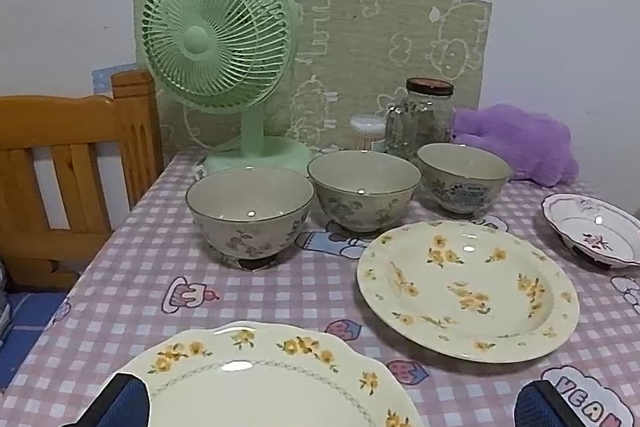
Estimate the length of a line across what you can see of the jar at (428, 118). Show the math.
Real span: about 9.7 cm
Endpoints: (386, 118), (452, 119)
Apparent span = sqrt((452 - 386)^2 + (119 - 118)^2) = 66 px
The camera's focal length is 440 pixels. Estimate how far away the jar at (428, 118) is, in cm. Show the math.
Depth = focal length * real span / apparent span = 440 * 9.7 / 66 = 64.7 cm
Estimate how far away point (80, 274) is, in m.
0.867
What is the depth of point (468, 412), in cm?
29.1
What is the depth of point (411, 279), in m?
0.407
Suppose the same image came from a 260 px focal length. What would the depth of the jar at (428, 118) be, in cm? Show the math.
Depth = focal length * real span / apparent span = 260 * 9.7 / 66 = 38.2 cm
